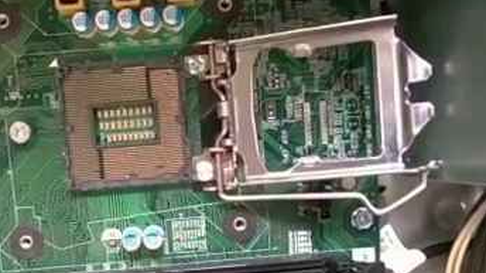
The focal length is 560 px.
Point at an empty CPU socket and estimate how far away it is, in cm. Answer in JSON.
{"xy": [127, 125], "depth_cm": 19.2}
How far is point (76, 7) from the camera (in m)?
0.18
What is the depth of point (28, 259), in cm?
19.7
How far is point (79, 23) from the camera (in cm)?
18.1
